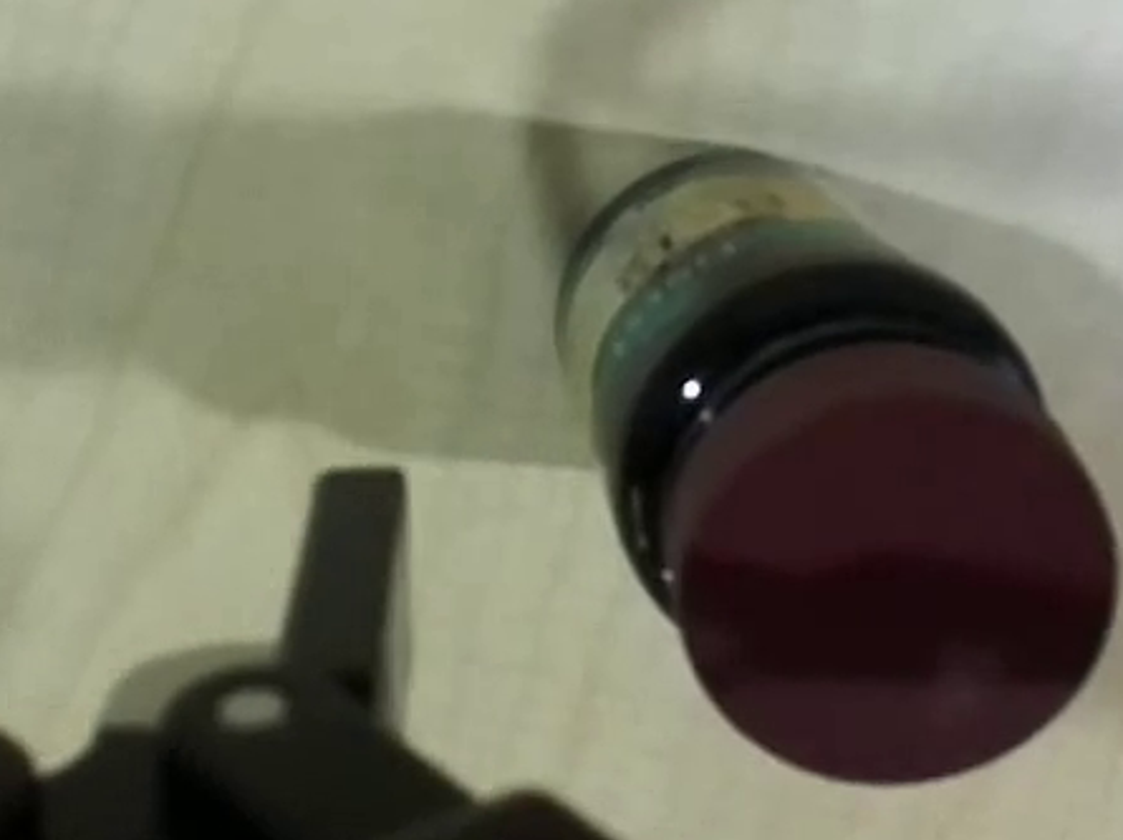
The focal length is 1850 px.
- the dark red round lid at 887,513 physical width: 4 centimeters
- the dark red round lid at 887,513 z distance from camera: 17 centimeters
